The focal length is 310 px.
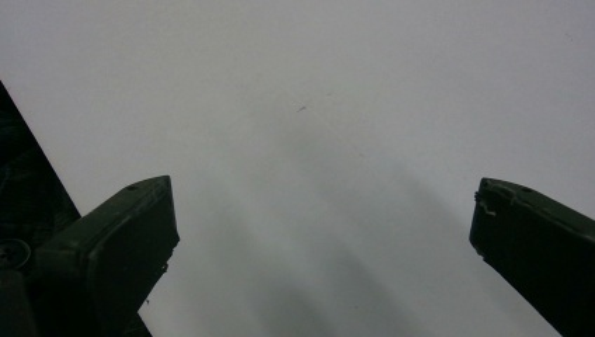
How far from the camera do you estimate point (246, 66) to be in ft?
0.619

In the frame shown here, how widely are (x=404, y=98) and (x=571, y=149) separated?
0.095m

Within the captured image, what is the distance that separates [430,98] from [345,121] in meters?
0.055

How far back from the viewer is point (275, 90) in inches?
7.13

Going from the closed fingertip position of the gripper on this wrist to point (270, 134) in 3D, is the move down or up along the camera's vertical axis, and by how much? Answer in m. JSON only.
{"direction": "up", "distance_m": 0.027}

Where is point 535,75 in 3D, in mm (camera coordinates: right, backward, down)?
(152, -193, -60)

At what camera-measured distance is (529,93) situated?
186mm

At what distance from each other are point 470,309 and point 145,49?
228 mm

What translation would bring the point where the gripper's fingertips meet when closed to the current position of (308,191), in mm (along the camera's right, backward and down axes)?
(-3, -41, 3)

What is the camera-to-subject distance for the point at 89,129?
165 millimetres

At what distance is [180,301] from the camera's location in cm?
13.0

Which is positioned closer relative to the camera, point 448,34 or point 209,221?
point 209,221

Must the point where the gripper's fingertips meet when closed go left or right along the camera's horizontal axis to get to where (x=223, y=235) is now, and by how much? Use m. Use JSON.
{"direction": "left", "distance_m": 0.043}

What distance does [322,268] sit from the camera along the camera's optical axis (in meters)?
0.137

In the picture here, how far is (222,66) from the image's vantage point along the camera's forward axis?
0.188m

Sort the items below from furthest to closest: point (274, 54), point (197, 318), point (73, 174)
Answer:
point (274, 54) > point (73, 174) > point (197, 318)

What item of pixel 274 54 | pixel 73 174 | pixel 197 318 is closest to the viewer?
pixel 197 318

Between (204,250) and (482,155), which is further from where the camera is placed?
(482,155)

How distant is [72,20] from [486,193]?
25.8 cm

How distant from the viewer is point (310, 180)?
15.6cm

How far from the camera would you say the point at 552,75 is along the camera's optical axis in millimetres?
193

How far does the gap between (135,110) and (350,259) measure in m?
0.142

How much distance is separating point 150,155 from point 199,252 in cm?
5.9

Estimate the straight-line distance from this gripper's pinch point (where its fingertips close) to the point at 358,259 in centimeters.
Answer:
4.7

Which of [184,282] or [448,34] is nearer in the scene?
[184,282]

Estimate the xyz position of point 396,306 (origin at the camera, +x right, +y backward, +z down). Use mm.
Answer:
(43, -131, 60)

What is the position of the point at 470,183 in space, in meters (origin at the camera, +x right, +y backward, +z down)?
(0.091, -0.158, 0.007)
